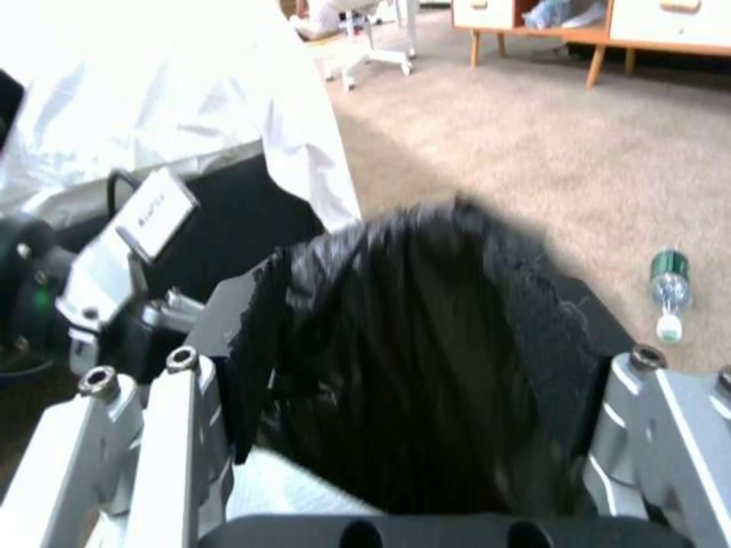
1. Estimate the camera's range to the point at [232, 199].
62.9 centimetres
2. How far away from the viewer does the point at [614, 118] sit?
131.8 centimetres
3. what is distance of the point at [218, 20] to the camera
56.0 centimetres
